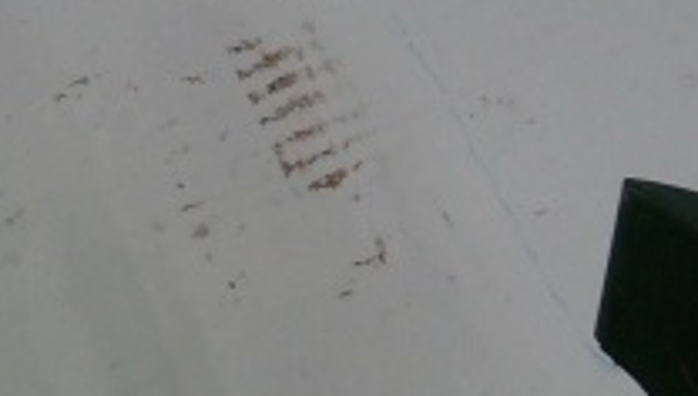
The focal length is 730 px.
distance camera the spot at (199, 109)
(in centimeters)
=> About 28 cm from the camera.
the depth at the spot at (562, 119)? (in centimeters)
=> 33 cm or so.
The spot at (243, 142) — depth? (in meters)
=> Depth: 0.28 m.
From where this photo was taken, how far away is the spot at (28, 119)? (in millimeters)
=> It's about 260 mm away.
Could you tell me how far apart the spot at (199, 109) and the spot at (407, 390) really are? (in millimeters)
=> 129 mm or so.
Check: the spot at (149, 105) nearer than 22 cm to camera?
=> no
